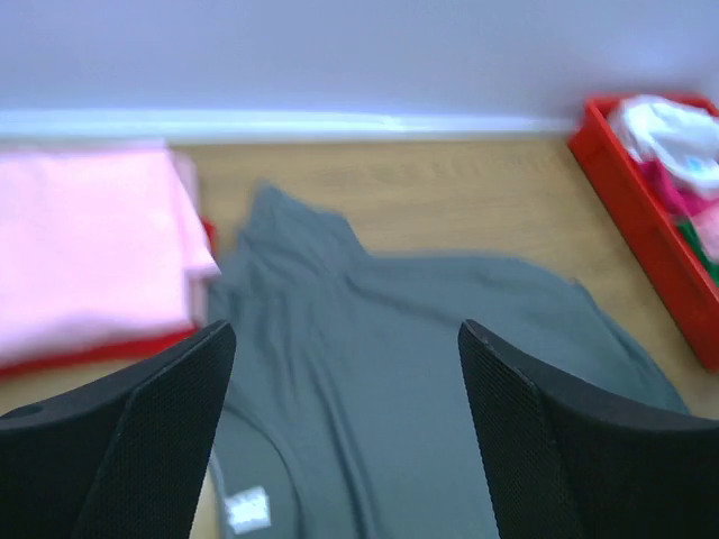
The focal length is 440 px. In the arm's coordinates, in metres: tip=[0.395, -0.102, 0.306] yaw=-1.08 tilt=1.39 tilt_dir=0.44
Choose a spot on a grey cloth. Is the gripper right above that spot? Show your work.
Grey cloth: at (345, 420)
Where the gripper would land: (270, 448)
Gap right in the image ≈ 0.069 m
Gap up in the image ≈ 0.028 m
Image right, in the arm's axes = (cos(yaw), sin(yaw)) = (cos(-1.08), sin(-1.08)) = (0.471, -0.882)
Image up, in the arm's axes = (-sin(yaw), cos(yaw)) = (0.882, 0.471)
Move = gap right × image right + gap up × image up = 0.069 × (0.471, -0.882) + 0.028 × (0.882, 0.471) = (0.057, -0.048) m
Goal = tip + move = (0.395, -0.102) + (0.057, -0.048) = (0.452, -0.150) m
Length of the move = √(0.057² + (-0.048)²) = 0.075 m
Lined up (within 0.02 m)? 0.075 ≥ 0.02, so no
